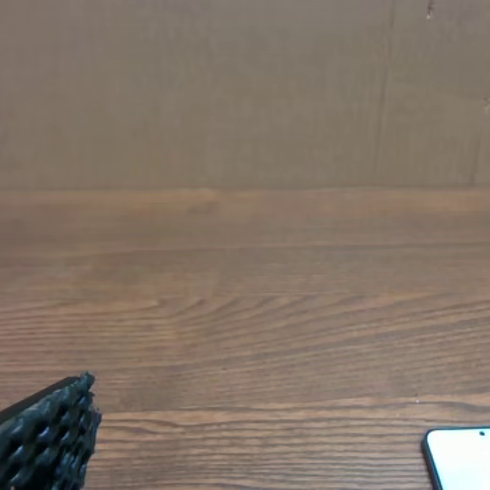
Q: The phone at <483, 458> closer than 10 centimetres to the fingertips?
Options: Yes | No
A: No
